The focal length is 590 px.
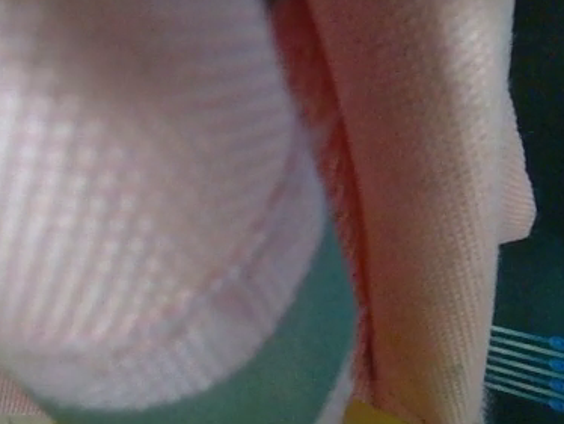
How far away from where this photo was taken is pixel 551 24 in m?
0.43

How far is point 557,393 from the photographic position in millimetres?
692

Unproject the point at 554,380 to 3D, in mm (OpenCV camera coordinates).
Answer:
(299, 186, 681)

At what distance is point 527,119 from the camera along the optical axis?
485 millimetres

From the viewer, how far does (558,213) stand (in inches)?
20.91

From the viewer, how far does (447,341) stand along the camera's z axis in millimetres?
86

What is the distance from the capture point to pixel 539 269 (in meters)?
0.58

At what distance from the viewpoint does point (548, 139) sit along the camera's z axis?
1.601ft

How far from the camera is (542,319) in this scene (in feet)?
2.06

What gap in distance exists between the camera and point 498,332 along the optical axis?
0.67 metres
